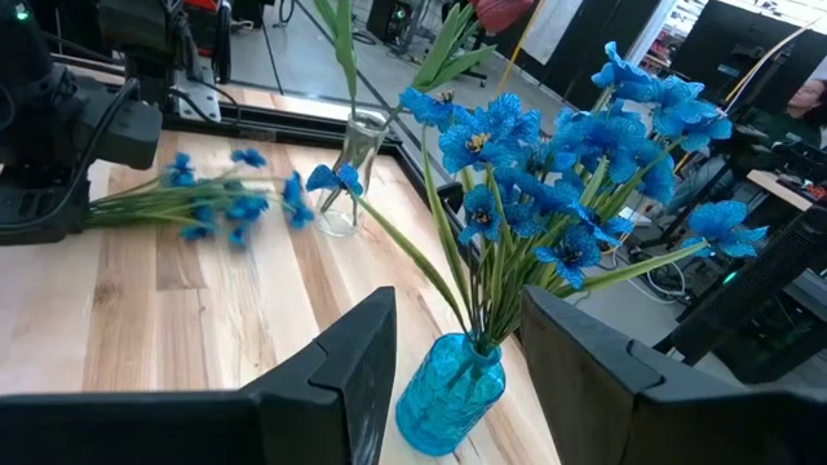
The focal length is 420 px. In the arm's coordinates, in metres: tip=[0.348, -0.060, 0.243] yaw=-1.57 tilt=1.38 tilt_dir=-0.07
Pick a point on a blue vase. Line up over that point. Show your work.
Blue vase: at (446, 393)
Where the gripper would land: below the image
Error right in the image ≈ 0.070 m
Error up in the image ≈ 0.110 m
Image right, in the arm's axes = (cos(yaw), sin(yaw)) = (cos(-1.57), sin(-1.57)) = (0.001, -1.000)
Image up, in the arm's axes = (-sin(yaw), cos(yaw)) = (1.000, 0.001)
Move = error right * image right + error up * image up = 0.070 * (0.001, -1.000) + 0.110 * (1.000, 0.001) = (0.110, -0.070) m
Target = tip + move = (0.348, -0.060) + (0.110, -0.070) = (0.458, -0.130) m
Length of the move = sqrt(0.110^2 + (-0.070)^2) = 0.130 m
Lined up already (within 0.02 m)? 0.130 >= 0.02, so no
